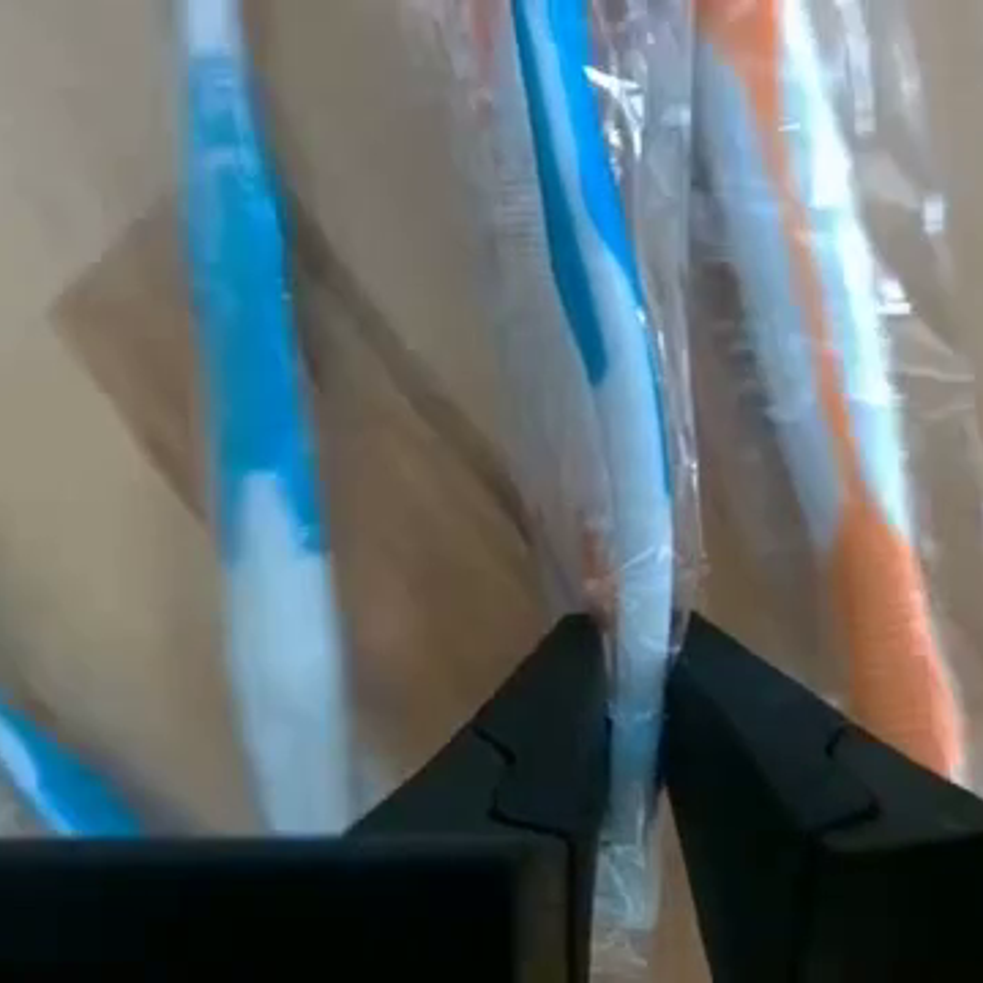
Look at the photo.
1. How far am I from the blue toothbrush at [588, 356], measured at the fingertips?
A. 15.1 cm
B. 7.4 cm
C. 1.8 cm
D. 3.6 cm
D.
